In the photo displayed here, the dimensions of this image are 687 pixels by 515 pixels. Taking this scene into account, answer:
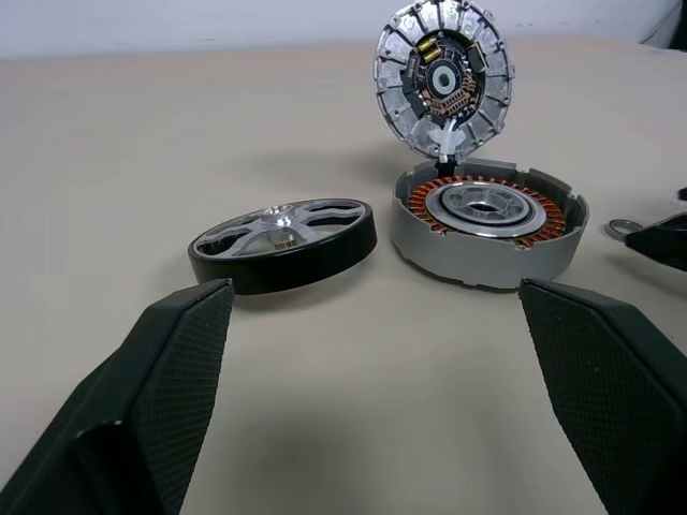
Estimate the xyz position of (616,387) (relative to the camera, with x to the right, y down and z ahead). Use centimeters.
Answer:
(4.4, 2.0, 6.8)

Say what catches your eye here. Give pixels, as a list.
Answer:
- rotor [284, 241]

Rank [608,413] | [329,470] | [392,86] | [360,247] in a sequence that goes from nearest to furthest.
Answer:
[608,413], [329,470], [360,247], [392,86]

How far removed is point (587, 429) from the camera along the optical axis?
7.6cm

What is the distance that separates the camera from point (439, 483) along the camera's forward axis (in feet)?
0.377

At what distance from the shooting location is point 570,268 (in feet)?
0.667

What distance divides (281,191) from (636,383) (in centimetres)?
22.4

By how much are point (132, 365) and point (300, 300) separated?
4.74 inches

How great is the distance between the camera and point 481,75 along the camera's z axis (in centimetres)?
24.9

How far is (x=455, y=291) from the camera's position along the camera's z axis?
188mm

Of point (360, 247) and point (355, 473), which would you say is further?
point (360, 247)

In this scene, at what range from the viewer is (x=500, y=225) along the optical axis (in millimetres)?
197

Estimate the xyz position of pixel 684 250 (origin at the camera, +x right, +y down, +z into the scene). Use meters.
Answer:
(0.142, -0.006, 0.174)

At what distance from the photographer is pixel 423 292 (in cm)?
18.5

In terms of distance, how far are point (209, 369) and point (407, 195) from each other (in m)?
0.165

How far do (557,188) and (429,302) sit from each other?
0.101 m

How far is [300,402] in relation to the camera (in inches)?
5.31
